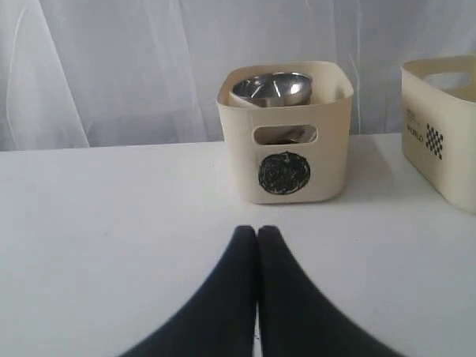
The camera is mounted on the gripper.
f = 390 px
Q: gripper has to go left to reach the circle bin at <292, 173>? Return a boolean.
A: false
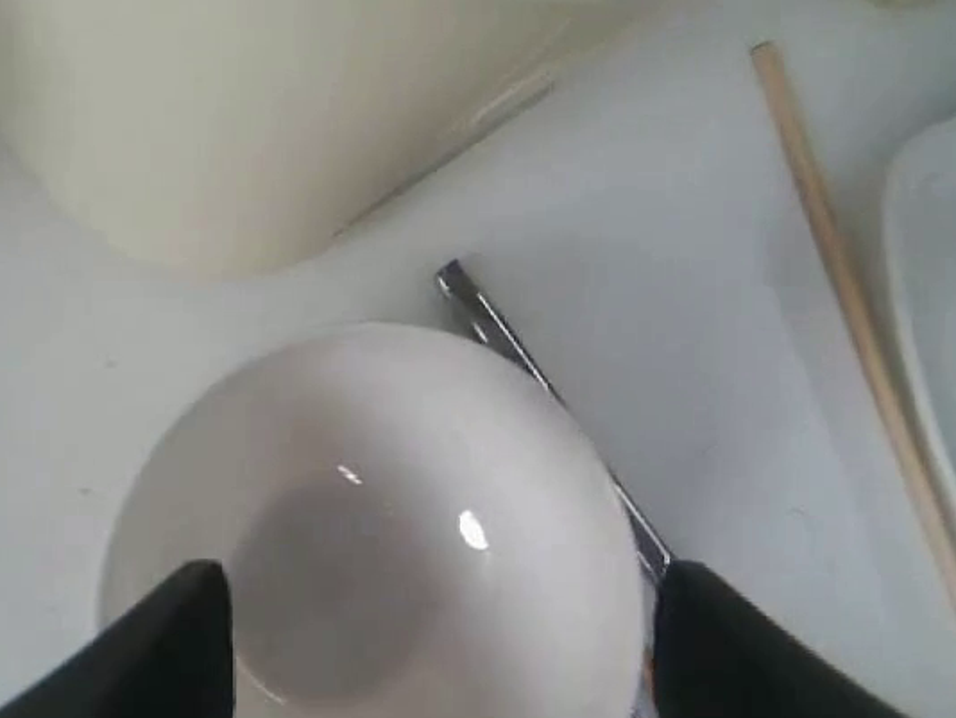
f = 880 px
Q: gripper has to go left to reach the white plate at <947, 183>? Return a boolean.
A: false
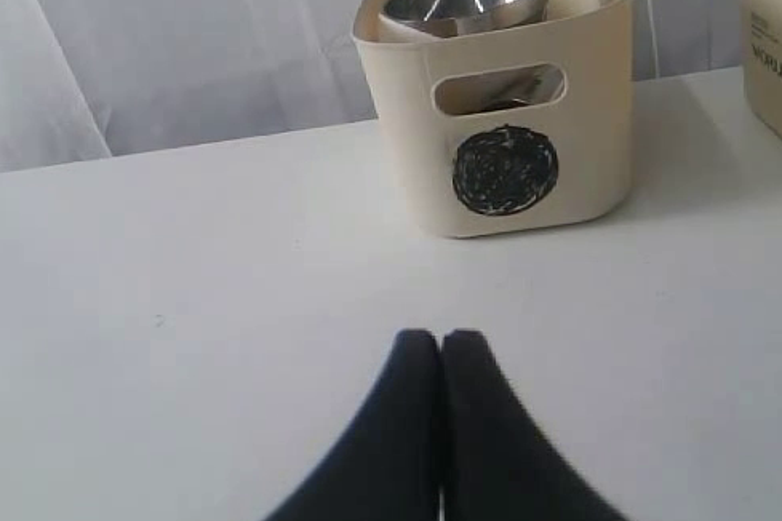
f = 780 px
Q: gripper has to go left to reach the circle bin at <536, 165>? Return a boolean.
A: false
